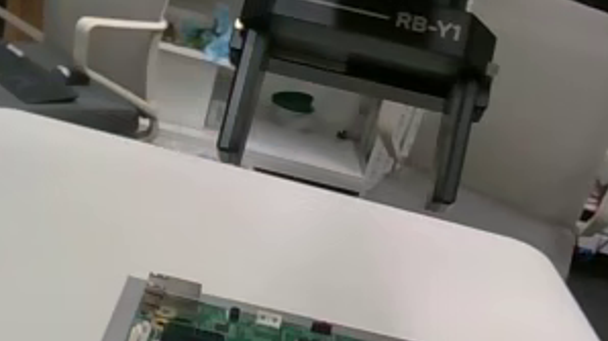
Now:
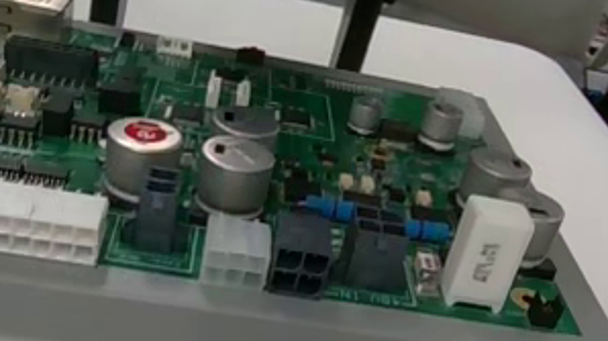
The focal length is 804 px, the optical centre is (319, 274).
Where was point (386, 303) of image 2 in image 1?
out of view
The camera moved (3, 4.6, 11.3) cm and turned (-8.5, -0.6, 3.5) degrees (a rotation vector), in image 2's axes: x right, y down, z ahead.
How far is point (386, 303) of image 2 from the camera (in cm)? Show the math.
Same point in image 1: out of view, so can't triangulate
Depth ~ 18.3 cm
